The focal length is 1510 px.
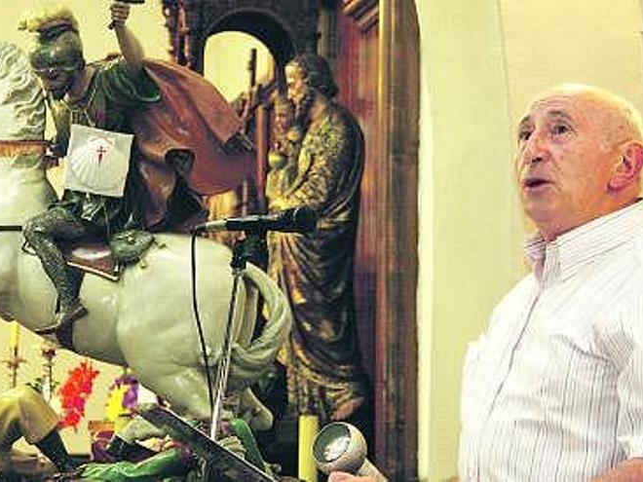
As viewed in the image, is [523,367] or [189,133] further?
[189,133]

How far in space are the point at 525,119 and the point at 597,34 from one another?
186 cm

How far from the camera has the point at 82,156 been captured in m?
5.58

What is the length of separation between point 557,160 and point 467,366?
0.45 meters

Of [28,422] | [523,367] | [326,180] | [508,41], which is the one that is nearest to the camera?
[523,367]

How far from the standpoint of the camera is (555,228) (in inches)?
96.0

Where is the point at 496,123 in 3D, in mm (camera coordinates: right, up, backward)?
(666, 449, -5758)

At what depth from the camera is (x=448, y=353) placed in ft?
19.0

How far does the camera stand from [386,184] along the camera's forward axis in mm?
6167

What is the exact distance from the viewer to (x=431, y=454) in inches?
228

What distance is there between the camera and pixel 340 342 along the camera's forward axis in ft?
22.1

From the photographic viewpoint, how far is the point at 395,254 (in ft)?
20.1

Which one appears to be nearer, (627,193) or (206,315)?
(627,193)

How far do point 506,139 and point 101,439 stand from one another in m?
2.01

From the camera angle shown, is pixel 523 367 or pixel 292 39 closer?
pixel 523 367

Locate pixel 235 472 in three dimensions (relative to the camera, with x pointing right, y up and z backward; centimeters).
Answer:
(-14, -37, -243)

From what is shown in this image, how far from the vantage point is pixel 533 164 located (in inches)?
96.0

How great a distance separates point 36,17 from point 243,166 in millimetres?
949

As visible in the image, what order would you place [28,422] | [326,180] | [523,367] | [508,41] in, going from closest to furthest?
1. [523,367]
2. [508,41]
3. [28,422]
4. [326,180]

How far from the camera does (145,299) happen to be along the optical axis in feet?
18.1

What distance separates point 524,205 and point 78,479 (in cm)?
308

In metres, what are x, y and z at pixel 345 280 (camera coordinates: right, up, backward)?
(0.11, -0.18, -6.80)

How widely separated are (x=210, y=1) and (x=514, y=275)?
124 inches
